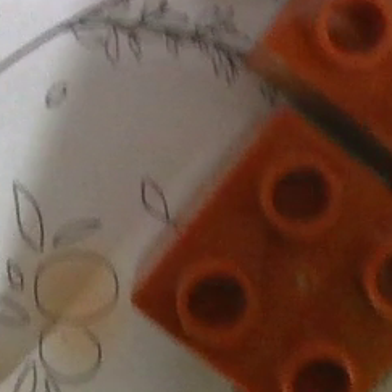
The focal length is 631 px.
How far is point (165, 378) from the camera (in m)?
0.097
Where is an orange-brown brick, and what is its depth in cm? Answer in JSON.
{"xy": [295, 268], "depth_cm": 7.7}
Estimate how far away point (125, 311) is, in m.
0.097
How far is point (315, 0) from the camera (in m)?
0.078
